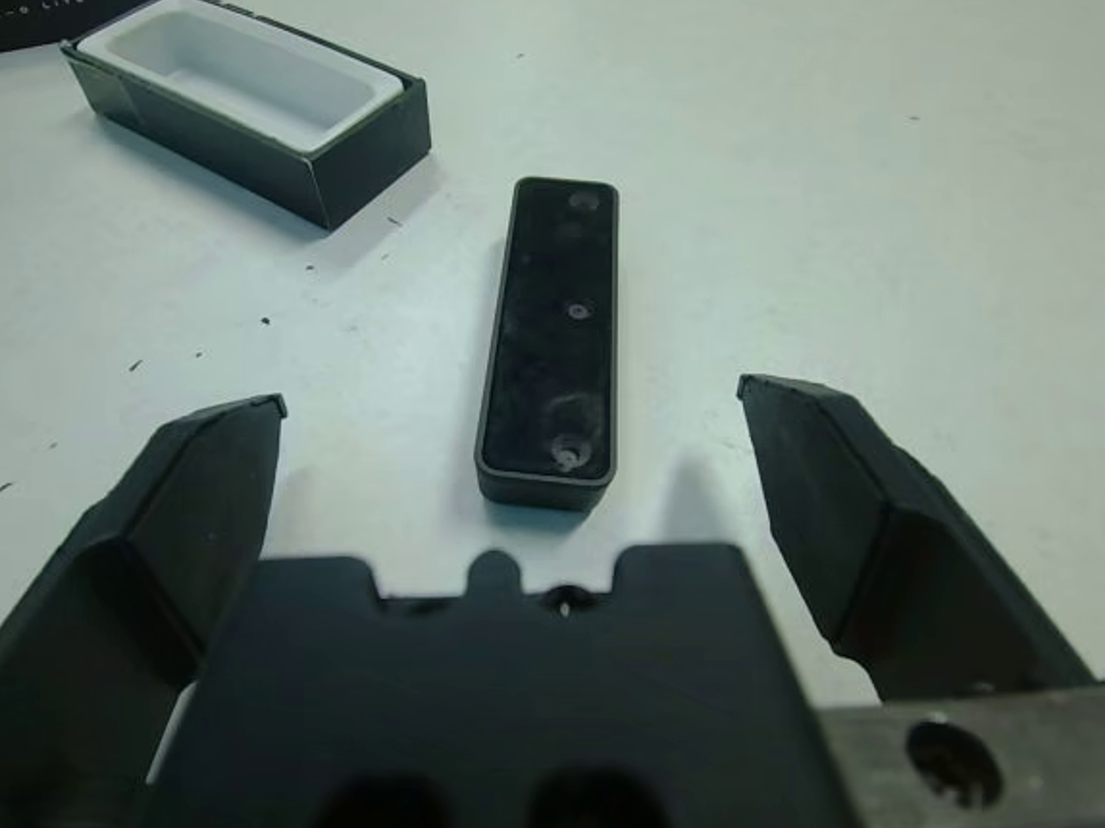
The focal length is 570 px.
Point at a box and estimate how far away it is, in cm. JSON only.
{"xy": [307, 151], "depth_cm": 14.6}
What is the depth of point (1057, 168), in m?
0.19
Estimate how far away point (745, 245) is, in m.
0.17
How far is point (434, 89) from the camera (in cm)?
20.2
